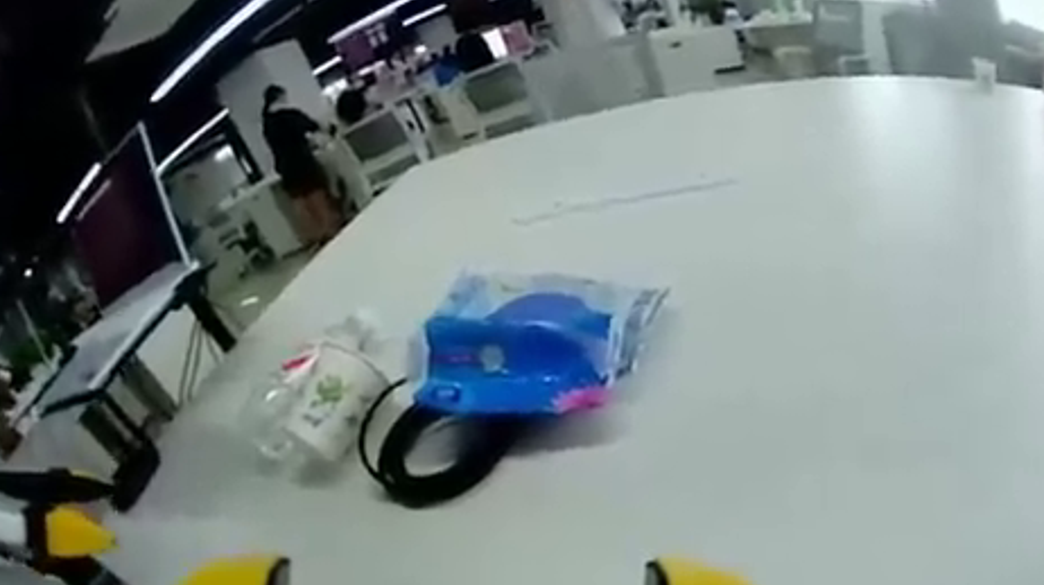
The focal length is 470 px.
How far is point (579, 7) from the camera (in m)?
1.889
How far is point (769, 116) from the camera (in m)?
0.612
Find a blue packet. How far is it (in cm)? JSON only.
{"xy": [514, 344], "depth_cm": 33.0}
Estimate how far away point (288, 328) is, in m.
0.658
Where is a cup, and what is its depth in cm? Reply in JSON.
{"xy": [346, 382], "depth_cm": 35.4}
